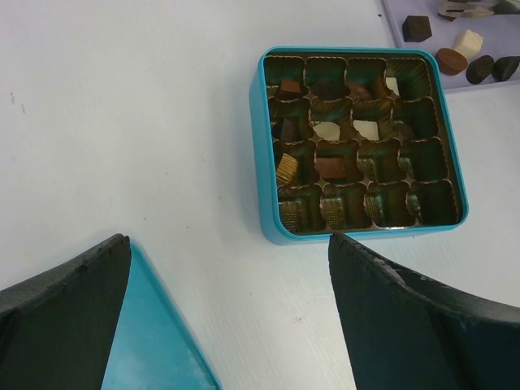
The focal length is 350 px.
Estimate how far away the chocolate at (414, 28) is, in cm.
38.8
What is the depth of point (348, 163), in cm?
34.5
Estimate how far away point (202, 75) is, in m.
0.376
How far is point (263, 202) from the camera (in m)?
0.331
